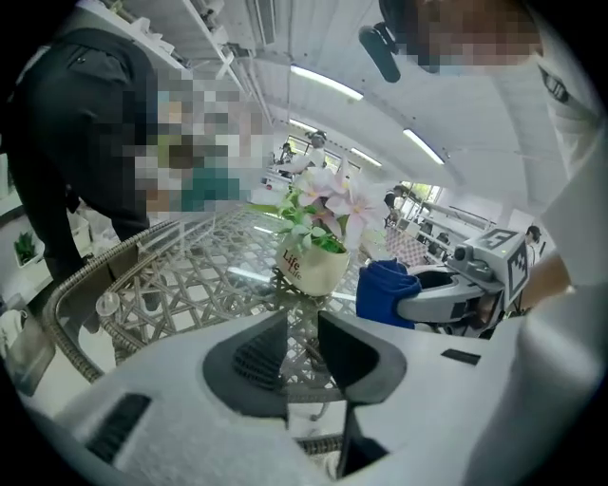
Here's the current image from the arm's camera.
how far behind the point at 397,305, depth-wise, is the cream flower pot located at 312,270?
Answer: I'd say 0.10 meters.
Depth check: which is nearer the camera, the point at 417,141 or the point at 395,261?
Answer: The point at 395,261 is the nearer one.
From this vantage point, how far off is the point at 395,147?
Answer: I'd estimate 3.17 meters.
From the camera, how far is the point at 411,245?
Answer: It's about 2.12 meters away.
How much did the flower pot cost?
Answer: Can't tell from the photo.
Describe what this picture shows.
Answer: A fisheye view over a gripper's black-tipped jaws shows a glass-topped woven table with pink flowers in a cream pot, a blue cloth by a second gripper, and people in a bright room with strip lights.
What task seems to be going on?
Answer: Handling a blue cloth with grippers.
